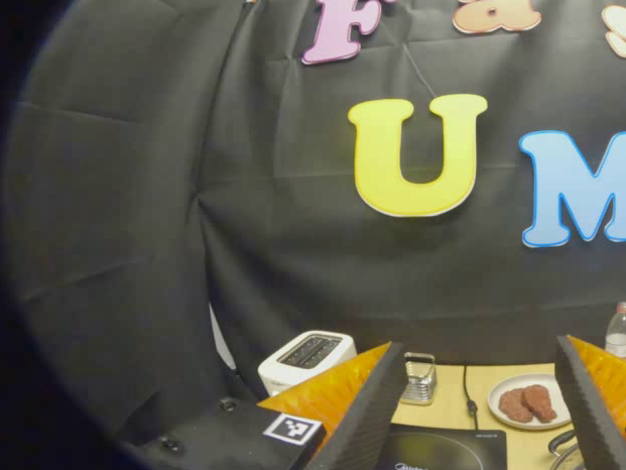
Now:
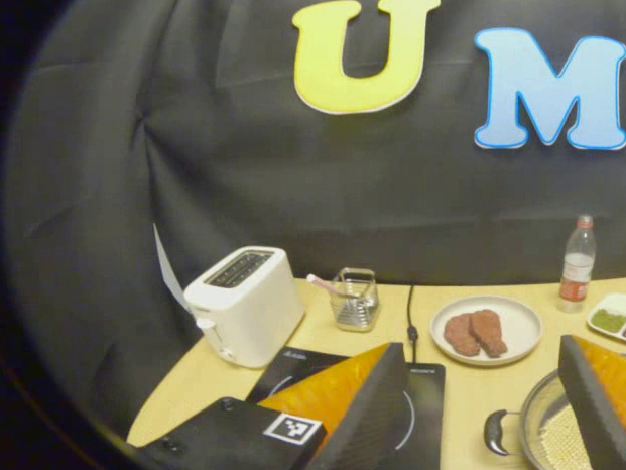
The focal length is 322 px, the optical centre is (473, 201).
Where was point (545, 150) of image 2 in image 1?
[586, 245]
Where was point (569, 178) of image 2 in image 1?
[607, 267]
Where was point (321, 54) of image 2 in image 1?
[379, 157]
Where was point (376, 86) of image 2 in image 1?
[434, 191]
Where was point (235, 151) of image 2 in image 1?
[295, 239]
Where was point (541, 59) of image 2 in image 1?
[580, 159]
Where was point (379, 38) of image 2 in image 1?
[433, 142]
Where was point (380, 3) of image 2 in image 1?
[431, 105]
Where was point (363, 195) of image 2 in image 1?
[422, 287]
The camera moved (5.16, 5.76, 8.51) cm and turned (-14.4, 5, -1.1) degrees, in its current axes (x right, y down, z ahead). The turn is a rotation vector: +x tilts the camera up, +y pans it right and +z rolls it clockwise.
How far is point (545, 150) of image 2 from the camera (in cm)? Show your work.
Match in image 1: (586, 245)
Lens distortion: too large to triangulate
Depth ≈ 69.5 cm
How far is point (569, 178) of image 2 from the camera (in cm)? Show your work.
Match in image 1: (607, 267)
Lens distortion: too large to triangulate
Depth ≈ 71.9 cm
